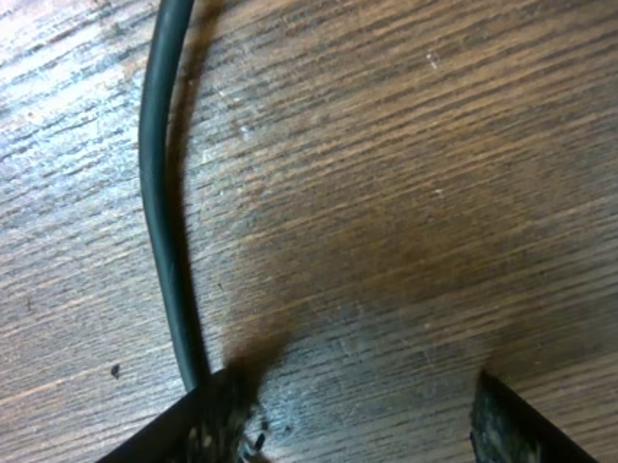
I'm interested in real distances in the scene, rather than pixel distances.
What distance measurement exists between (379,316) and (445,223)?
0.072ft

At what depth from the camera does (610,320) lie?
8.3 centimetres

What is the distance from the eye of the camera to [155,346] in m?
0.097

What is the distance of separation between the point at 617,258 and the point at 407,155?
4.3cm

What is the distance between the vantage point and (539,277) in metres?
0.082

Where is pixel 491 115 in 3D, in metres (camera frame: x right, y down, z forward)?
(0.029, -0.019, 0.072)

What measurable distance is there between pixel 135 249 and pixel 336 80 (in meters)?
0.047

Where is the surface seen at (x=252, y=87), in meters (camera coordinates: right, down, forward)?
(-0.009, -0.023, 0.075)

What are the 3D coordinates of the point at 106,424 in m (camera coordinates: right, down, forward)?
(-0.043, 0.042, 0.106)

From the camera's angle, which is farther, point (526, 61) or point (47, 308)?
point (47, 308)

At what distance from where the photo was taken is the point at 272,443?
10.4cm

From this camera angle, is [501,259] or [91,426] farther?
[91,426]

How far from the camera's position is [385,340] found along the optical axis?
9.1cm

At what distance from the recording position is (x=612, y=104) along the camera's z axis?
0.227 ft

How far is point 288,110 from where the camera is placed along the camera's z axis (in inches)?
3.00

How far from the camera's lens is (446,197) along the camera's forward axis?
3.08 inches

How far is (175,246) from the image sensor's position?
8.7cm

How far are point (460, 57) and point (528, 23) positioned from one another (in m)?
0.011
